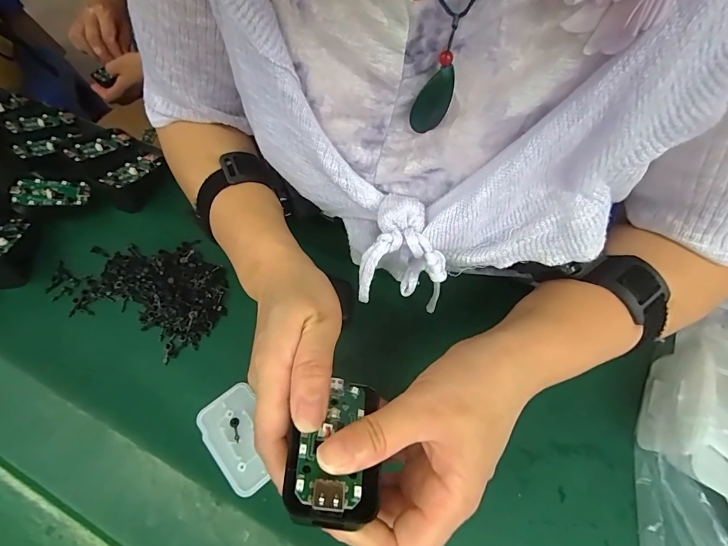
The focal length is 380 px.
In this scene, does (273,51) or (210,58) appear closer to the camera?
(273,51)

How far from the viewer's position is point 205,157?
30.4 centimetres

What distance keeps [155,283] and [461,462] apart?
287 mm

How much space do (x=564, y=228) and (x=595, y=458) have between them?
7.27 inches

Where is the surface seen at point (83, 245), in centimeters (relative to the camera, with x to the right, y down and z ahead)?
(-26.6, -2.7, 35.3)

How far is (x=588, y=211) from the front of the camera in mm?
183

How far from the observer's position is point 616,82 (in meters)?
0.144

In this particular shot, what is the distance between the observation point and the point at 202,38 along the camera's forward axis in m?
0.234

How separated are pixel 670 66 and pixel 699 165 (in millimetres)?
91

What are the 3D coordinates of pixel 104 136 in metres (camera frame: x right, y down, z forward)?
(-0.284, -0.151, 0.401)

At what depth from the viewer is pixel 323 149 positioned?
0.671 feet

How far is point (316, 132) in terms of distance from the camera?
20.2 cm

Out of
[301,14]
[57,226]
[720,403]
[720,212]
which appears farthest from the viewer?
[57,226]

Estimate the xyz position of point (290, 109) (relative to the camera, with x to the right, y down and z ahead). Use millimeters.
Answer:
(-40, -88, 199)

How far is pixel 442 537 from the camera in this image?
17.3cm

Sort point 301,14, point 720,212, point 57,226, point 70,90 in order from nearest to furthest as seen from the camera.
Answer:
point 301,14 → point 720,212 → point 57,226 → point 70,90

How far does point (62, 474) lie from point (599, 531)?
363 mm

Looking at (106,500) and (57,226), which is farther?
(57,226)

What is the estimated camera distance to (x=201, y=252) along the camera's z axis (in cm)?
36.2

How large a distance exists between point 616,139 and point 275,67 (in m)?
0.159

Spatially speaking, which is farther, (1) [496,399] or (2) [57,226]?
(2) [57,226]

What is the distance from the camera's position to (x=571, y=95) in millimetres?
157

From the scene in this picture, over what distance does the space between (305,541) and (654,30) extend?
31.1cm
